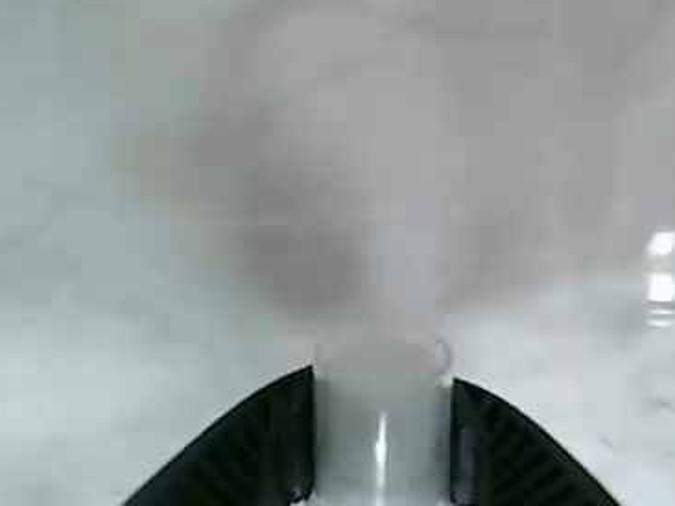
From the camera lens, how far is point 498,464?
0.114 metres

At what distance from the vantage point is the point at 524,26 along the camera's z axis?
5.91 inches

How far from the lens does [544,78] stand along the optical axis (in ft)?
0.508

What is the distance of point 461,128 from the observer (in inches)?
6.15

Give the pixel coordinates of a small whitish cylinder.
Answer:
[378, 482]

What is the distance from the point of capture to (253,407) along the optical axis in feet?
0.418

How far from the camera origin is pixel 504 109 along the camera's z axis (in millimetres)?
156

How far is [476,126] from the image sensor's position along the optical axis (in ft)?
0.513

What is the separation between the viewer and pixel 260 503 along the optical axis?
0.350ft
